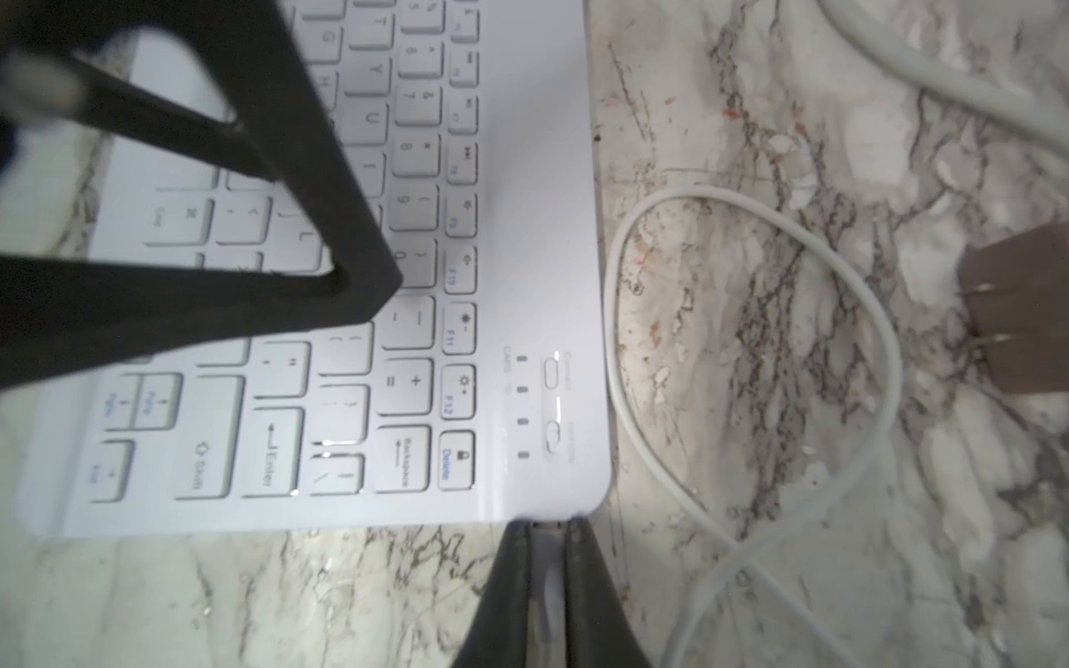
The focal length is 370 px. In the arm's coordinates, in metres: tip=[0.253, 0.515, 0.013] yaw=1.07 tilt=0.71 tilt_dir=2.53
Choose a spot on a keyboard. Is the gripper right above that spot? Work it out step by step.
Keyboard: at (432, 413)
Going straight down, the gripper lands at: (537, 540)
Gap right in the image ≈ -0.030 m
Gap up in the image ≈ 0.030 m
Image right, in the arm's axes = (cos(yaw), sin(yaw)) = (cos(1.07), sin(1.07)) = (0.480, 0.877)
Image up, in the arm's axes = (-sin(yaw), cos(yaw)) = (-0.877, 0.480)
Move = gap right × image right + gap up × image up = -0.030 × (0.480, 0.877) + 0.030 × (-0.877, 0.480) = (-0.041, -0.012) m
Goal = tip + move = (0.253, 0.515) + (-0.041, -0.012) = (0.212, 0.503) m
Length of the move = √((-0.041)² + (-0.012)²) = 0.043 m
Lined up (within 0.02 m)? 0.043 ≥ 0.02, so no
